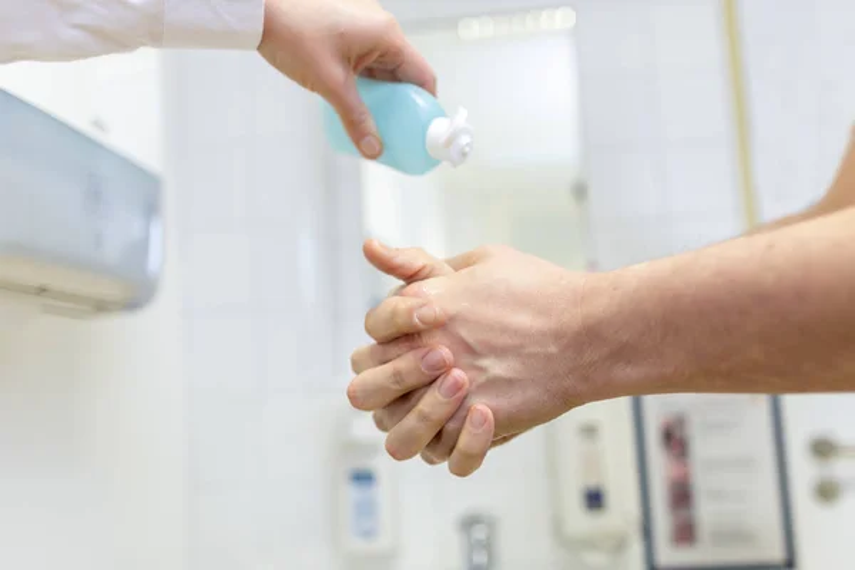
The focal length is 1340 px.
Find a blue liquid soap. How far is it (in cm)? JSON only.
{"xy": [406, 128], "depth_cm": 120.7}
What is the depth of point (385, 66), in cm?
124.3
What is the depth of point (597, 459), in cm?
167.4
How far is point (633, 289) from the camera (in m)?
1.055
